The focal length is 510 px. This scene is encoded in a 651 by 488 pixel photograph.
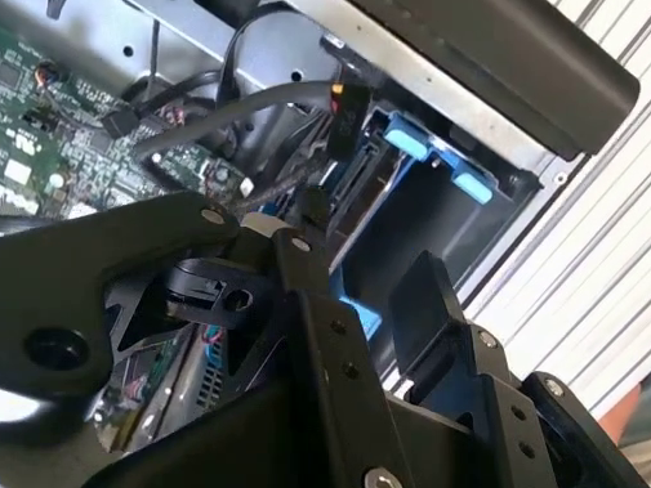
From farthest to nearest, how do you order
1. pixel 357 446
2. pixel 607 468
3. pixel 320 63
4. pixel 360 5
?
1. pixel 320 63
2. pixel 360 5
3. pixel 607 468
4. pixel 357 446

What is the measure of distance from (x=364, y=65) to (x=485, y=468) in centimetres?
15.2

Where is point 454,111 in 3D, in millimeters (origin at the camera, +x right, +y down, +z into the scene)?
(44, -45, 175)

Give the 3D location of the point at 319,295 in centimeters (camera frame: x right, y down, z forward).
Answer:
(-0.1, 1.0, 9.4)

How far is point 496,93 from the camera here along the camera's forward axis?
0.566 ft

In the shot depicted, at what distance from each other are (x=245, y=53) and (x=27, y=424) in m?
0.201

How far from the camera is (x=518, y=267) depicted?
38.5cm

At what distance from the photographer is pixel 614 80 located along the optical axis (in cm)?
17.3

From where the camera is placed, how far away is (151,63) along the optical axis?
12.32 inches

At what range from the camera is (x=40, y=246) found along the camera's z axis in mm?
77

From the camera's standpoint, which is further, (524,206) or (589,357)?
(589,357)

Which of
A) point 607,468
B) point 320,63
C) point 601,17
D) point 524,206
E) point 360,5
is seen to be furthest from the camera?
point 601,17

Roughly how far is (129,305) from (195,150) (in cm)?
25.1

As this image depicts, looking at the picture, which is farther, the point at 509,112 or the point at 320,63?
the point at 320,63

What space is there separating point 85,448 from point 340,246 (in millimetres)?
156

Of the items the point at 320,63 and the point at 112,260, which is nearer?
the point at 112,260

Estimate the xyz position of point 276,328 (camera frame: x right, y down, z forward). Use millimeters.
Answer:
(-9, 16, 96)

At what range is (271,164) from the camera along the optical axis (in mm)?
254

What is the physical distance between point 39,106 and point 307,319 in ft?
0.974

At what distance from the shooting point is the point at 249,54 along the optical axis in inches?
9.13

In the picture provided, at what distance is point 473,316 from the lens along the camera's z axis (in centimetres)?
40.2

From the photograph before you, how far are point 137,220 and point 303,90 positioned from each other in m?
0.078

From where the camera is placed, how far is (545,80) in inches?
6.70
